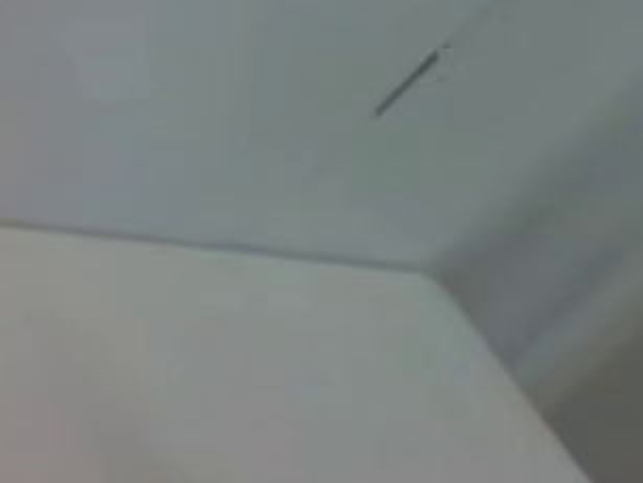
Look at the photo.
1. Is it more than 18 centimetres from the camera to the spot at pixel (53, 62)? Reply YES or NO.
YES
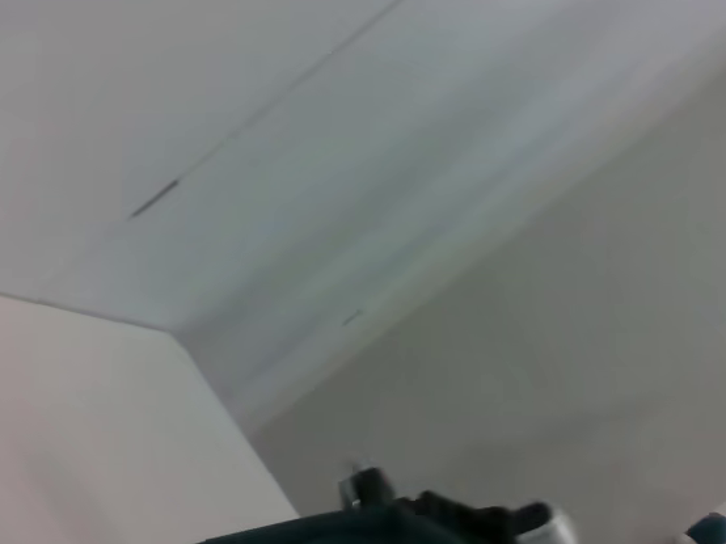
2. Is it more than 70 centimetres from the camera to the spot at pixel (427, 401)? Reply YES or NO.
YES
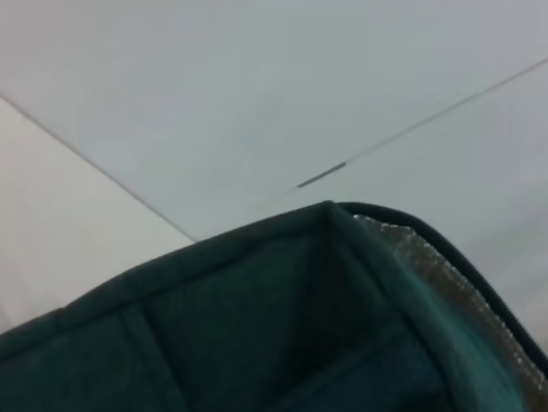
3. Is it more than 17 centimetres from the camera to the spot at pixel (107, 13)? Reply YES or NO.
YES
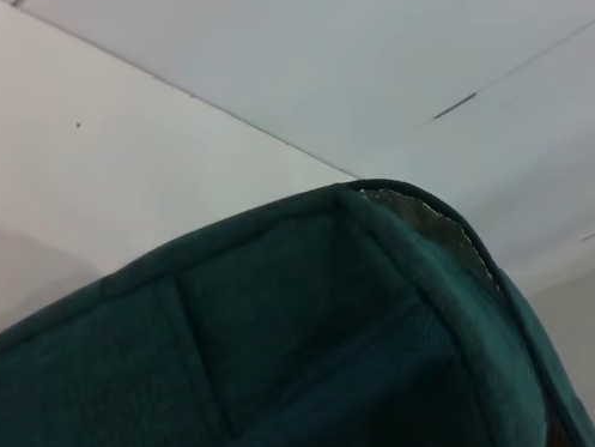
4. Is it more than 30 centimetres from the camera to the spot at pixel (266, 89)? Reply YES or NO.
YES
